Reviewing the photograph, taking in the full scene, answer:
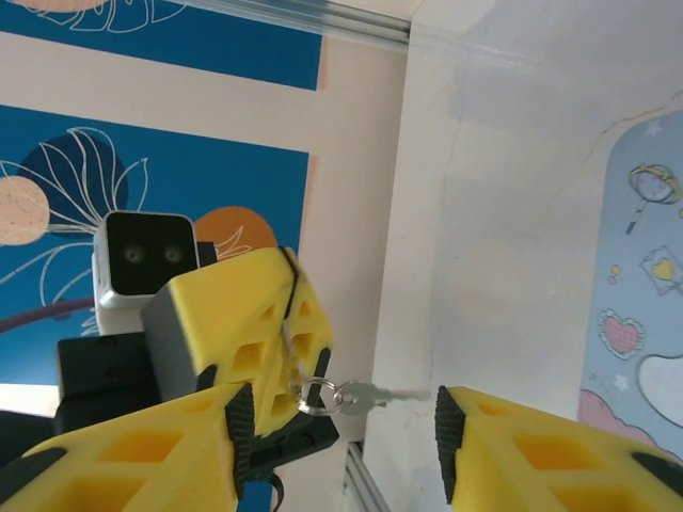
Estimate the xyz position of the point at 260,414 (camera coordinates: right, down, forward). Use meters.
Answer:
(-0.026, 0.054, 0.140)

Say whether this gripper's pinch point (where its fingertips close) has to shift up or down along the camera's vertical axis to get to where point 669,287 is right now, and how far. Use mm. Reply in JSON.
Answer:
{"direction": "up", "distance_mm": 23}

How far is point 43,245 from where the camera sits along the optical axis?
2.052 ft

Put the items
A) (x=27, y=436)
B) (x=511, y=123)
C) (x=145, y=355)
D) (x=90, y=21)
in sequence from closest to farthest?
(x=145, y=355) < (x=27, y=436) < (x=511, y=123) < (x=90, y=21)

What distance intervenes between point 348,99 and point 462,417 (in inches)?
27.97

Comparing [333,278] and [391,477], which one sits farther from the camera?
[333,278]

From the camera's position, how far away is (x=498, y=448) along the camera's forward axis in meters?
0.065

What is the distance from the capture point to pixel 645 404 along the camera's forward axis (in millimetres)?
140

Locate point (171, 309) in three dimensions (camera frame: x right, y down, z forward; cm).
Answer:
(-5.3, 1.8, 13.2)

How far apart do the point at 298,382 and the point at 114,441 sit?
7.8cm

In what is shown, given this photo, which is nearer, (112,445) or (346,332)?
(112,445)

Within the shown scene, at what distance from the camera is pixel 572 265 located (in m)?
0.277

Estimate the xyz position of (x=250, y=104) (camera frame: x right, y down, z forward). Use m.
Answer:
(-0.144, -0.247, 0.686)

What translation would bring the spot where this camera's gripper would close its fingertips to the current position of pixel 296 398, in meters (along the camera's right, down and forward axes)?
(-0.016, 0.016, 0.051)

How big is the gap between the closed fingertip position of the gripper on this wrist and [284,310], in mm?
42

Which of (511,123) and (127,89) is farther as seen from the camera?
(127,89)

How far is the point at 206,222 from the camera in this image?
674mm

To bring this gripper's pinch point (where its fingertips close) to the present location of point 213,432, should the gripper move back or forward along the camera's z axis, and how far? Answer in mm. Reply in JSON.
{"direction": "back", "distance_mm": 24}

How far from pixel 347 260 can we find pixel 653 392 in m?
0.594

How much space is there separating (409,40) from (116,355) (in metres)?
0.732

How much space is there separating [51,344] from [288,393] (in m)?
0.650

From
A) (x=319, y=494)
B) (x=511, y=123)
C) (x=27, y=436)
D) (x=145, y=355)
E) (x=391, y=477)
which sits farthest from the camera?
(x=319, y=494)

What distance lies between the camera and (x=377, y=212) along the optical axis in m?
0.733

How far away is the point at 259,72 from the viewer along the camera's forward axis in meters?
0.688

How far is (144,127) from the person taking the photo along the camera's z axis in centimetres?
65.3

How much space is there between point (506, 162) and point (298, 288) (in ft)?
0.986

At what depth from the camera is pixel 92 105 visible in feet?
2.090
